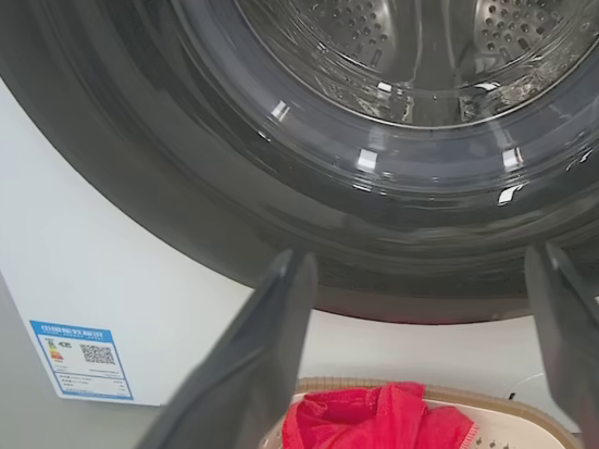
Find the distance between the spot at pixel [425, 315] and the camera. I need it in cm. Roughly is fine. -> 39 cm
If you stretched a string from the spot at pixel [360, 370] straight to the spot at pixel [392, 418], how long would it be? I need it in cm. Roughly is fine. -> 7 cm
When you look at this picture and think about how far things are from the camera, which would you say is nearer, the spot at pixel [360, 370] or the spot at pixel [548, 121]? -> The spot at pixel [548, 121]
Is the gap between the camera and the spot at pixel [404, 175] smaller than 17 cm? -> No
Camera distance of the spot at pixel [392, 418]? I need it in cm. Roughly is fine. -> 41 cm
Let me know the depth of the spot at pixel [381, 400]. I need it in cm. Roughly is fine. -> 43 cm
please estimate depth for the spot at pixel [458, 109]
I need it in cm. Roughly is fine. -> 36 cm
